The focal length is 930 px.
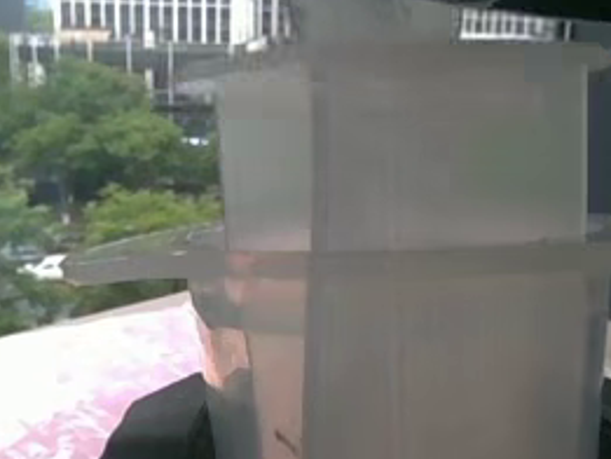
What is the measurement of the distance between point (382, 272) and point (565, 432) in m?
0.02

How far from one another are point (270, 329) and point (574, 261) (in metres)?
0.03

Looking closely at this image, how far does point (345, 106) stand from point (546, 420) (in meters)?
0.03

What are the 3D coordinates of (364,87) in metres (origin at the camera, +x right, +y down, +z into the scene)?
(0.005, -0.011, 0.075)

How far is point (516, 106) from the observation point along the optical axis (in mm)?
78

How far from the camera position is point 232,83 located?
81 mm

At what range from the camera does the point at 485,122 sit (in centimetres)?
7.7

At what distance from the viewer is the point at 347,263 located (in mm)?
75

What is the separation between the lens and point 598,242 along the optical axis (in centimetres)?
7.9

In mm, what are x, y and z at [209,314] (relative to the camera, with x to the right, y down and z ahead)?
(-9, 8, 84)

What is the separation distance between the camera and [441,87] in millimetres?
76

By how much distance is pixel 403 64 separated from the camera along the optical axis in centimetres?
7.6

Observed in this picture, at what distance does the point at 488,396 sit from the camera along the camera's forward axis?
77 mm

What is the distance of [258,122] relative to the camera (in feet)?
0.26

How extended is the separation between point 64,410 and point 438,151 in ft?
1.42

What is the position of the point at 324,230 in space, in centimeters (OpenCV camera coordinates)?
(0.1, 0.0, 7.6)

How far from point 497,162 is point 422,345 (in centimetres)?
1.6

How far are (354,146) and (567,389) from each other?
27 millimetres
